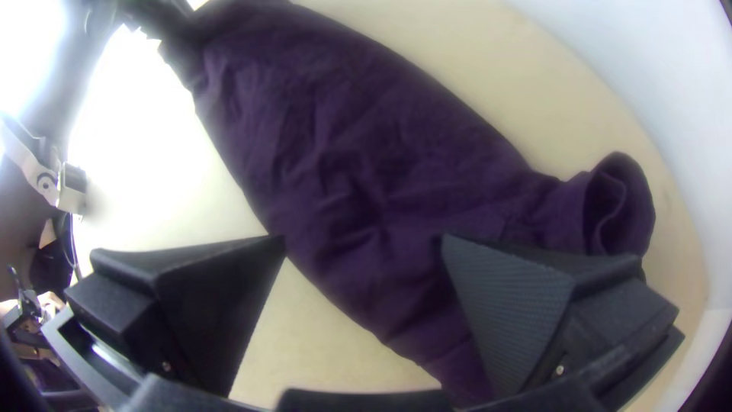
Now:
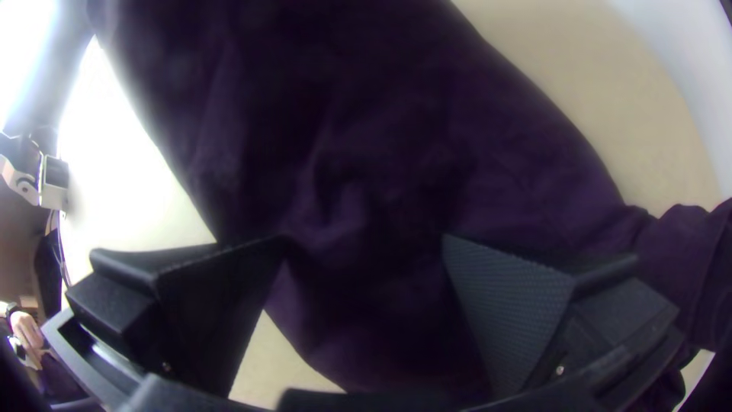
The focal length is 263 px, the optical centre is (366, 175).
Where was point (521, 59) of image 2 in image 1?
[453, 93]
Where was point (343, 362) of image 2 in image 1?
[342, 287]
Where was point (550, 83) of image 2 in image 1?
[473, 107]
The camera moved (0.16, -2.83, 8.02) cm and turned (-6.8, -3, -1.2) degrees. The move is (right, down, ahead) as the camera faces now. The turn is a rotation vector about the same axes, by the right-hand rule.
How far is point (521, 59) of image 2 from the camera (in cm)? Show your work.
Match in image 1: (453, 93)
Lens distortion: too large to triangulate
Estimated depth ~ 11.8 cm
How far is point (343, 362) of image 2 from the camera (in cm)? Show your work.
Match in image 1: (342, 287)
Lens distortion: too large to triangulate
Estimated depth ~ 9.6 cm
